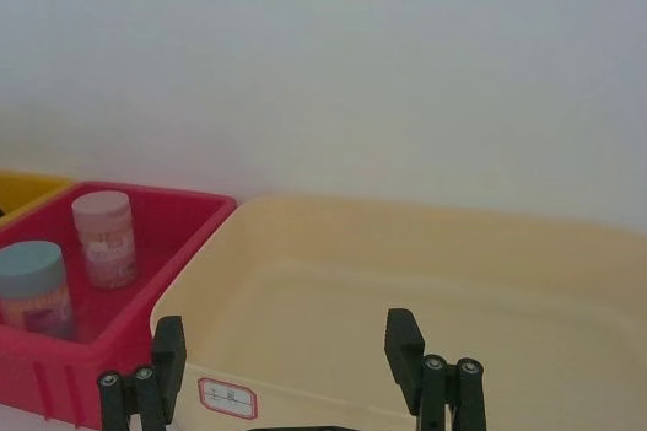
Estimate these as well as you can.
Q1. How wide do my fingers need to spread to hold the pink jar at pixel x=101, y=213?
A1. 43 millimetres.

